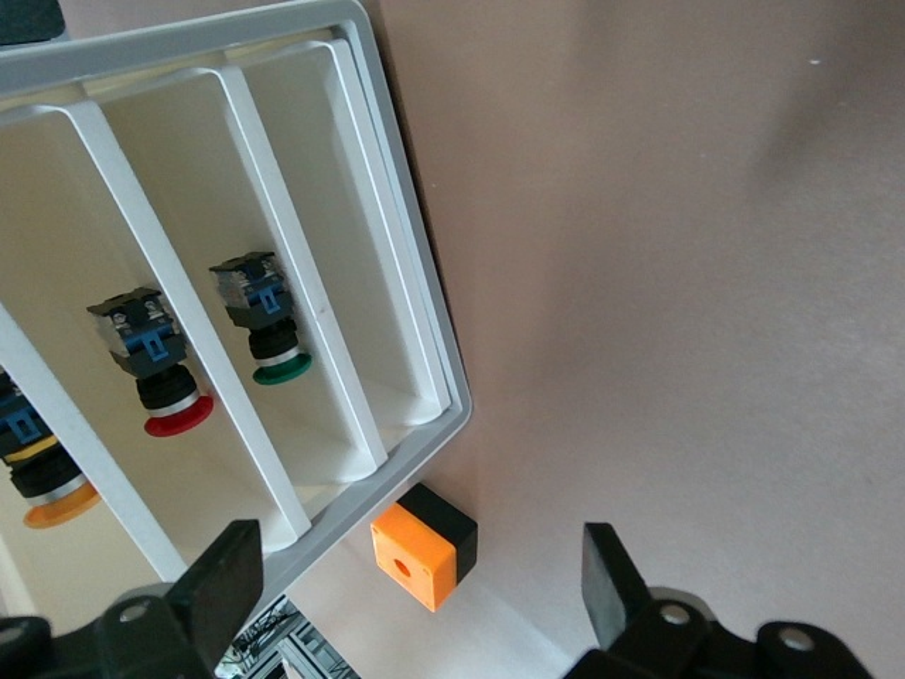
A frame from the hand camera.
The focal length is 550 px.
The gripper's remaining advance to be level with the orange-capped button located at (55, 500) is 0.09 m.
